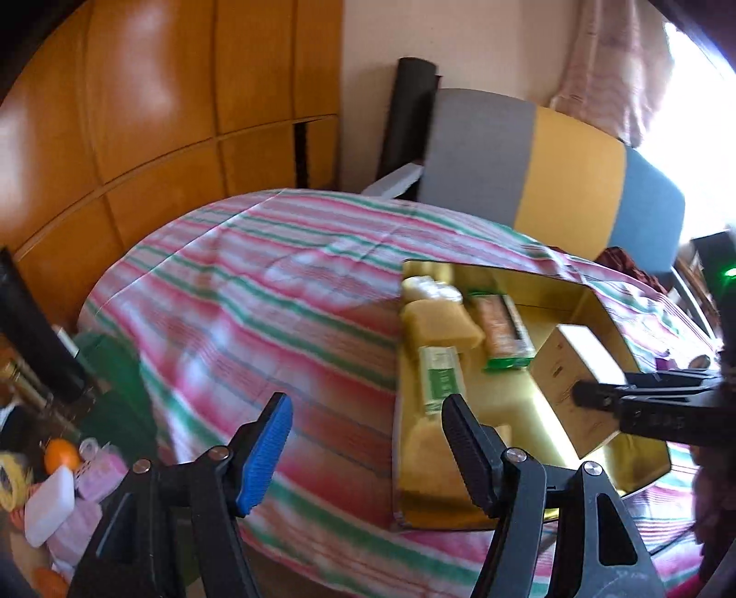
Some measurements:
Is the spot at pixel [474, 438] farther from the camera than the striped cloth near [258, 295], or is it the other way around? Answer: The striped cloth near [258, 295].
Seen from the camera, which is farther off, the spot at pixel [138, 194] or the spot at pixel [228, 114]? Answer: The spot at pixel [228, 114].
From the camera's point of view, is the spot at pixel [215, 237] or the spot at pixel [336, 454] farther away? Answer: The spot at pixel [215, 237].
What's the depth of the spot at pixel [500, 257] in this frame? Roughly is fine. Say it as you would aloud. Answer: Forty-three centimetres.
